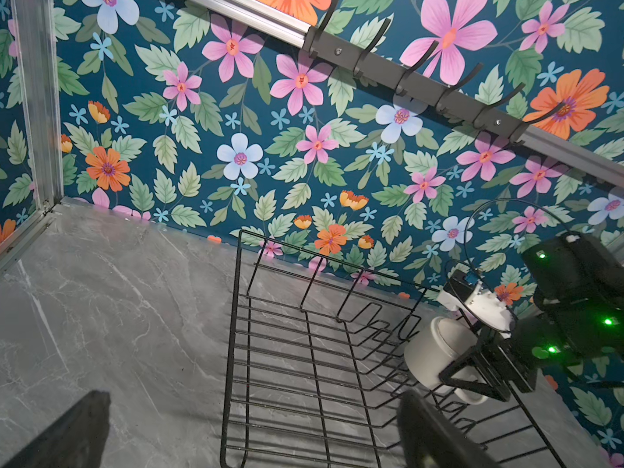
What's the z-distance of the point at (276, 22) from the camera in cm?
43.3cm
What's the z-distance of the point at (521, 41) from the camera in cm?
53.0cm
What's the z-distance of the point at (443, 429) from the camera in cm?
8.0cm
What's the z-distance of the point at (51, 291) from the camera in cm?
36.8cm
